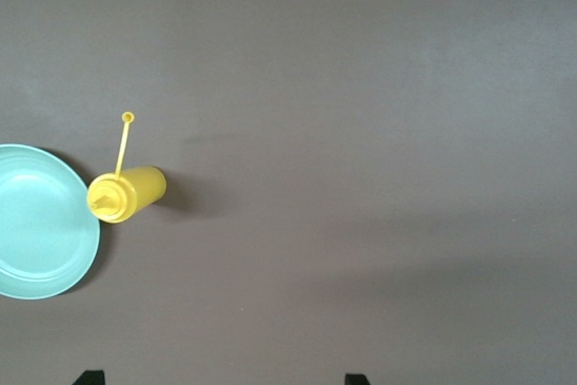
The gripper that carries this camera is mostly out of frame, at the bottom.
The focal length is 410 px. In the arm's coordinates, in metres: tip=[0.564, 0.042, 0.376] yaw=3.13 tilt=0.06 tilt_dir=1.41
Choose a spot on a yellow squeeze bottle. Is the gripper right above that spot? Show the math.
Yellow squeeze bottle: at (118, 194)
Where the gripper would land: (246, 227)
Error right in the image ~ -0.116 m
Error up in the image ~ 0.058 m
Image right, in the arm's axes = (cos(yaw), sin(yaw)) = (cos(3.13), sin(3.13)) = (-1.000, 0.012)
Image up, in the arm's axes = (-sin(yaw), cos(yaw)) = (-0.012, -1.000)
Move = error right * image right + error up * image up = -0.116 * (-1.000, 0.012) + 0.058 * (-0.012, -1.000) = (0.115, -0.059) m
Goal = tip + move = (0.564, 0.042) + (0.115, -0.059) = (0.679, -0.017) m
Distance to move = sqrt(0.115**2 + (-0.059)**2) = 0.129 m
Lined up (within 0.02 m)? 0.129 >= 0.02, so no
